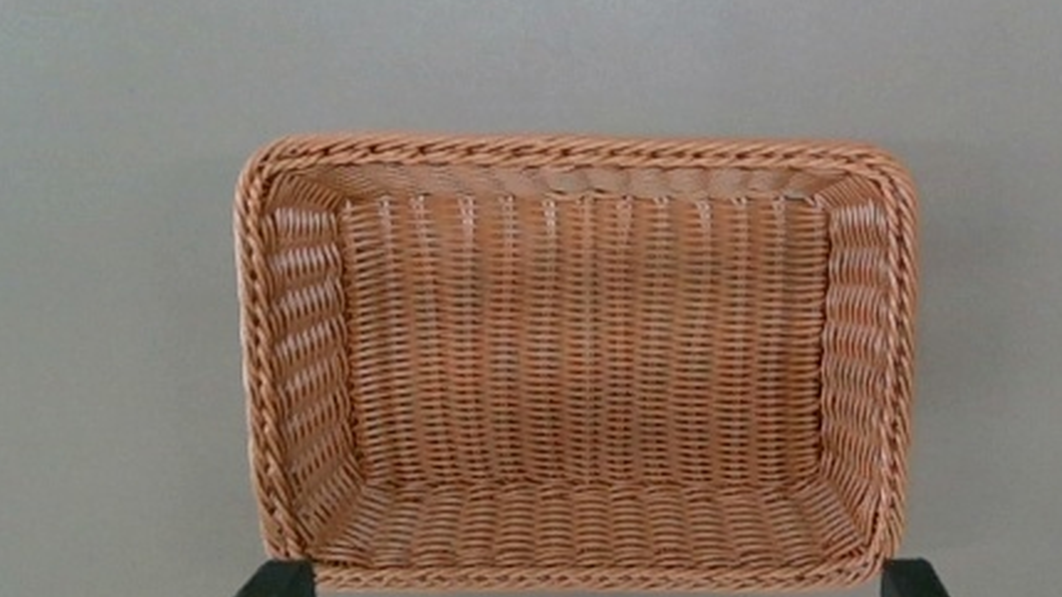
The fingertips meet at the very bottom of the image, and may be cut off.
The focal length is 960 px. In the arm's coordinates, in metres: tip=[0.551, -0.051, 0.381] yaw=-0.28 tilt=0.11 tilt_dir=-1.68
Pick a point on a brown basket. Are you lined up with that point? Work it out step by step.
Brown basket: at (550, 362)
Spot straight below the gripper: (629, 199)
Gap right in the image ~ -0.048 m
Gap up in the image ~ -0.095 m
Image right, in the arm's axes = (cos(yaw), sin(yaw)) = (cos(-0.28), sin(-0.28)) = (0.961, -0.276)
Image up, in the arm's axes = (-sin(yaw), cos(yaw)) = (0.276, 0.961)
Move = gap right * image right + gap up * image up = -0.048 * (0.961, -0.276) + (-0.095) * (0.276, 0.961) = (-0.072, -0.078) m
Goal = tip + move = (0.551, -0.051) + (-0.072, -0.078) = (0.479, -0.129) m
Distance to move = sqrt((-0.072)**2 + (-0.078)**2) = 0.106 m
Lined up (within 0.02 m)? 0.106 >= 0.02, so no
